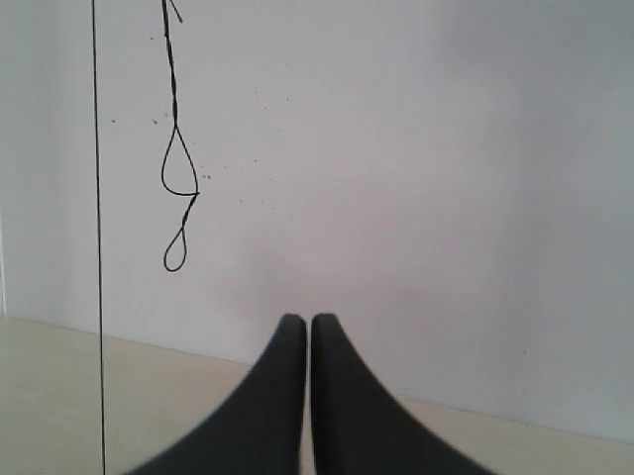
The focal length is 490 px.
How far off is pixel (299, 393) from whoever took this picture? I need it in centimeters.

8.3 centimeters

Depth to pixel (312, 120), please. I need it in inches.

27.2 inches

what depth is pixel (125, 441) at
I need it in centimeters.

60.2 centimeters

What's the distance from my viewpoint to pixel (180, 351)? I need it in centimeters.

85.7 centimeters

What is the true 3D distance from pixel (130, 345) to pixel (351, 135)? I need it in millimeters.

566 millimeters

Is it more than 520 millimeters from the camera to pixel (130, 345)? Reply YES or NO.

YES

